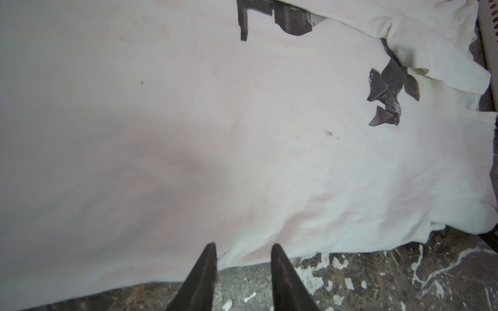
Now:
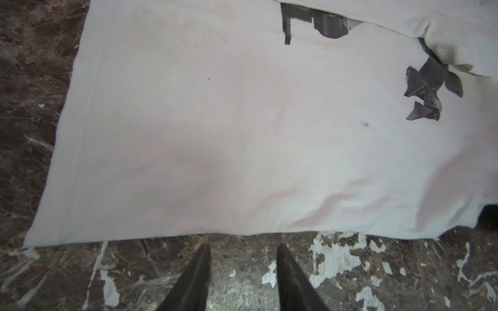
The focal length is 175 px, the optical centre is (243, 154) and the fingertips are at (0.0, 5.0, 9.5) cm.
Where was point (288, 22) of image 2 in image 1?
[244, 13]
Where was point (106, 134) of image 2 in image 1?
out of view
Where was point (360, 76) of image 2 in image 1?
[324, 79]
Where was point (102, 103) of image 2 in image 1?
out of view
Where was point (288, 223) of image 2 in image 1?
[245, 255]
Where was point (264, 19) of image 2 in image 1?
[216, 8]
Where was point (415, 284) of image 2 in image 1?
[375, 295]
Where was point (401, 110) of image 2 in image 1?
[364, 116]
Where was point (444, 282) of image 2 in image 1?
[401, 288]
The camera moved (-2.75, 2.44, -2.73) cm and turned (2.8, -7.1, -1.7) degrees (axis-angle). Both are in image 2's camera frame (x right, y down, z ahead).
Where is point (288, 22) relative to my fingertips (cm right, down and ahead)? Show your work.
Same point in image 1: (244, 13)
Lens distortion: small
Corrected for the turn = (244, 13) rotated by (-2.8, 7.1, 1.7) degrees = (269, 26)
Disparity in x = 269 − 288 = -19 px
Pixels from centre = 269 − 243 = 26 px
Depth = (focal length × move right − pixels from centre × move ahead) ÷ disparity = (175 × (-2.75) − 26 × (-2.73)) ÷ (-19) = (-481.25 − (-70.98)) ÷ (-19) = -410.27 ÷ (-19) = 21.6 cm
Right of the camera ≈ 5.6 cm
Down from the camera ≈ -15.4 cm
From the fingertips = (right, down, depth) − fingertips = (5.6, -15.4, 21.6) − (0.0, 5.0, 9.5) = (5.6, -20.4, 12.1) cm
Between the fingers? no
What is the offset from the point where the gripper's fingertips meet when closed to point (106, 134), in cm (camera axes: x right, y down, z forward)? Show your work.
Same point in image 1: out of view, so can't triangulate
Estimated depth ≈ 15.8 cm
Right of the camera = (x − centre x) × depth ÷ focal length = (106 − 243) × 15.8 ÷ 175 = -12.4 cm
Down from the camera = (y − centre y) × depth ÷ focal length = (134 − 154) × 15.8 ÷ 175 = -1.8 cm
From the fingertips = (right, down, depth) − fingertips = (-12.4, -1.8, 15.8) − (0.0, 5.0, 9.5) = (-12.4, -6.8, 6.3) cm
Between the fingers? no
